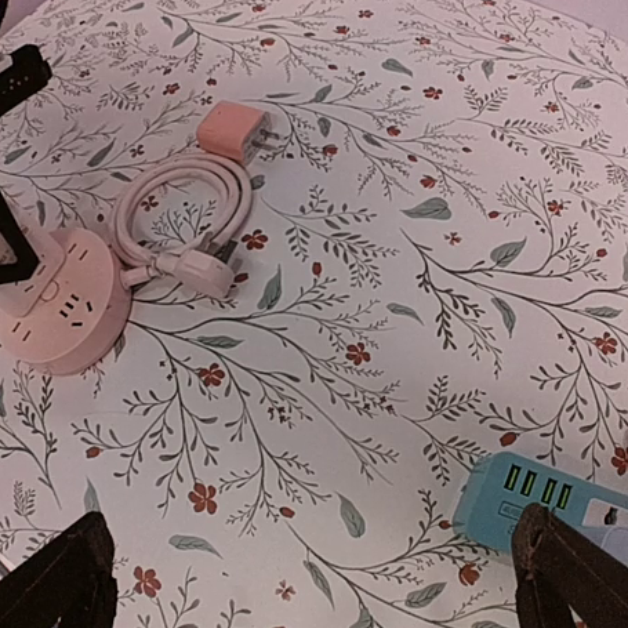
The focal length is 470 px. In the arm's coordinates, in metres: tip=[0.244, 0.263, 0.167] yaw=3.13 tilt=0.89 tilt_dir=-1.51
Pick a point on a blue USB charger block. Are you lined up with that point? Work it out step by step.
Blue USB charger block: at (505, 482)
Going straight down, the gripper lands at: (339, 524)
Gap right in the image ≈ 0.085 m
Gap up in the image ≈ 0.014 m
Image right, in the arm's axes = (cos(yaw), sin(yaw)) = (cos(3.13), sin(3.13)) = (-1.000, 0.012)
Image up, in the arm's axes = (-sin(yaw), cos(yaw)) = (-0.012, -1.000)
Move = gap right × image right + gap up × image up = 0.085 × (-1.000, 0.012) + 0.014 × (-0.012, -1.000) = (-0.085, -0.013) m
Target = tip + move = (0.244, 0.263) + (-0.085, -0.013) = (0.159, 0.250) m
Distance to move = √((-0.085)² + (-0.013)²) = 0.086 m
Lined up (within 0.02 m)? 0.086 ≥ 0.02, so no
